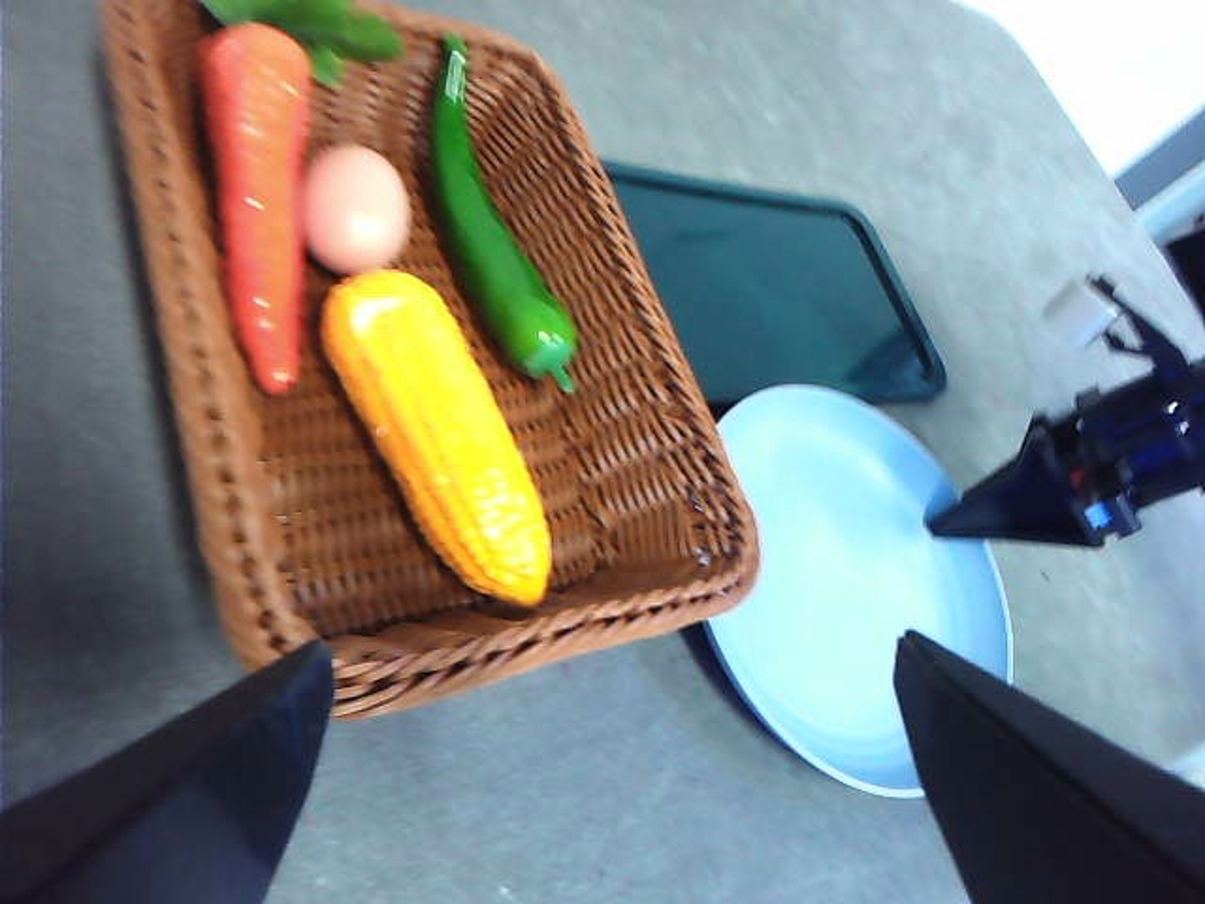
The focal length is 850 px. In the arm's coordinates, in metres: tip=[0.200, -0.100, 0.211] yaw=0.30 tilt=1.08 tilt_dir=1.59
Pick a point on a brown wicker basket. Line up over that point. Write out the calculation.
Brown wicker basket: pixel (315, 550)
Going straight down, the gripper lands at: (324, 898)
Gap right in the picture ~ -0.029 m
Gap up in the picture ~ 0.104 m
Picture right, in the arm's axes = (cos(yaw), sin(yaw)) = (cos(0.30), sin(0.30)) = (0.955, 0.296)
Picture up, in the arm's axes = (-sin(yaw), cos(yaw)) = (-0.296, 0.955)
Move = gap right * picture right + gap up * picture up = -0.029 * (0.955, 0.296) + 0.104 * (-0.296, 0.955) = (-0.058, 0.091) m
Goal = tip + move = (0.200, -0.100) + (-0.058, 0.091) = (0.142, -0.009) m
Distance to move = sqrt((-0.058)**2 + 0.091**2) = 0.108 m
Lined up before the move (within 0.02 m)? 0.108 >= 0.02, so no
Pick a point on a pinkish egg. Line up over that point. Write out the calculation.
Pinkish egg: pixel (353, 193)
Going straight down, the gripper lands at: (324, 898)
Gap right in the picture ~ -0.051 m, after correcting for the viewing angle (in raw pixels, the point is right of the landing spot)
Gap up in the picture ~ 0.235 m
Picture right, in the arm's axes = (cos(yaw), sin(yaw)) = (cos(0.30), sin(0.30)) = (0.955, 0.296)
Picture up, in the arm's axes = (-sin(yaw), cos(yaw)) = (-0.296, 0.955)
Move = gap right * picture right + gap up * picture up = -0.051 * (0.955, 0.296) + 0.235 * (-0.296, 0.955) = (-0.118, 0.209) m
Goal = tip + move = (0.200, -0.100) + (-0.118, 0.209) = (0.082, 0.109) m
Distance to move = sqrt((-0.118)**2 + 0.209**2) = 0.240 m
Lined up before the move (within 0.02 m)? 0.240 >= 0.02, so no
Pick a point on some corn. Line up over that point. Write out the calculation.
Corn: pixel (396, 343)
Going straight down, the gripper lands at: (324, 898)
Gap right in the picture ~ -0.023 m, after correcting for the viewing angle (in raw pixels, the point is right of the landing spot)
Gap up in the picture ~ 0.166 m
Picture right, in the arm's axes = (cos(yaw), sin(yaw)) = (cos(0.30), sin(0.30)) = (0.955, 0.296)
Picture up, in the arm's axes = (-sin(yaw), cos(yaw)) = (-0.296, 0.955)
Move = gap right * picture right + gap up * picture up = -0.023 * (0.955, 0.296) + 0.166 * (-0.296, 0.955) = (-0.071, 0.152) m
Goal = tip + move = (0.200, -0.100) + (-0.071, 0.152) = (0.129, 0.052) m
Distance to move = sqrt((-0.071)**2 + 0.152**2) = 0.168 m
Lined up before the move (within 0.02 m)? 0.168 >= 0.02, so no
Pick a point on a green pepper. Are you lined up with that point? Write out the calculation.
Green pepper: pixel (524, 319)
Going straight down, the gripper lands at: (324, 898)
Gap right in the picture ~ 0.028 m
Gap up in the picture ~ 0.212 m
Picture right, in the arm's axes = (cos(yaw), sin(yaw)) = (cos(0.30), sin(0.30)) = (0.955, 0.296)
Picture up, in the arm's axes = (-sin(yaw), cos(yaw)) = (-0.296, 0.955)
Move = gap right * picture right + gap up * picture up = 0.028 * (0.955, 0.296) + 0.212 * (-0.296, 0.955) = (-0.036, 0.211) m
Goal = tip + move = (0.200, -0.100) + (-0.036, 0.211) = (0.164, 0.111) m
Distance to move = sqrt((-0.036)**2 + 0.211**2) = 0.214 m
Lined up (within 0.02 m)? 0.214 >= 0.02, so no
